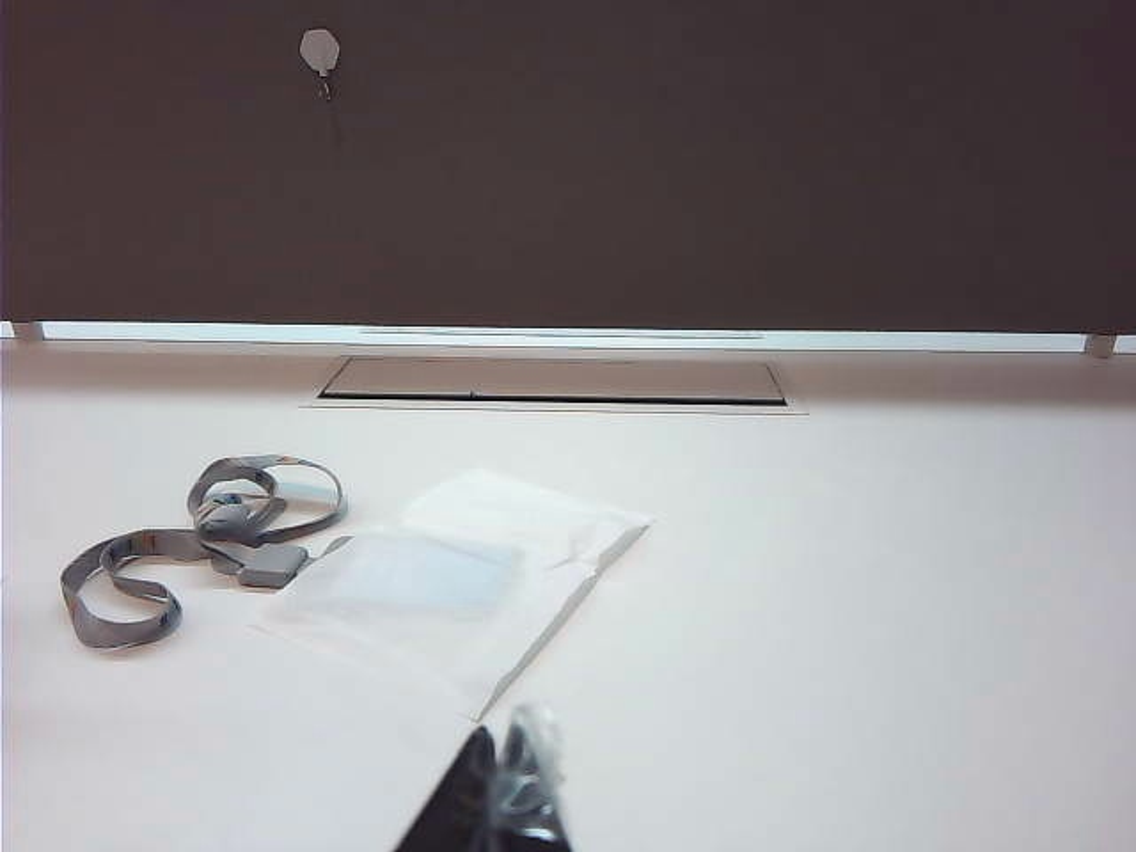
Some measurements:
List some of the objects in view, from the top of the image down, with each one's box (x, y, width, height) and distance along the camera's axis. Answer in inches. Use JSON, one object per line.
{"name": "white hook", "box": [300, 28, 39, 73], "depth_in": 25.5}
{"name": "gray lanyard", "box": [60, 454, 286, 194], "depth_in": 17.0}
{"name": "clear plastic bag", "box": [259, 472, 391, 249], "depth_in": 16.7}

